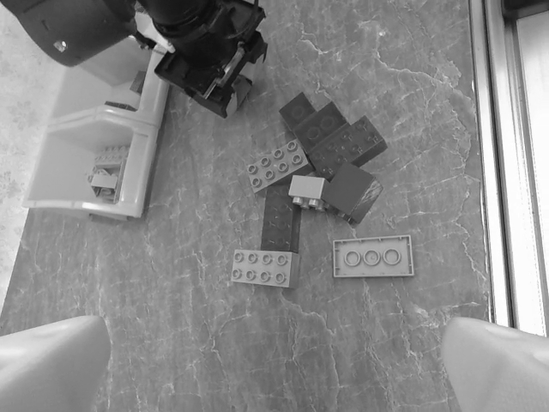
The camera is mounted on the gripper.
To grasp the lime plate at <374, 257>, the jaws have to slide right.
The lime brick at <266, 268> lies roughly 0.221 meters from the fingertips.
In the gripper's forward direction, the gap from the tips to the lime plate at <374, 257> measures 0.165 meters.
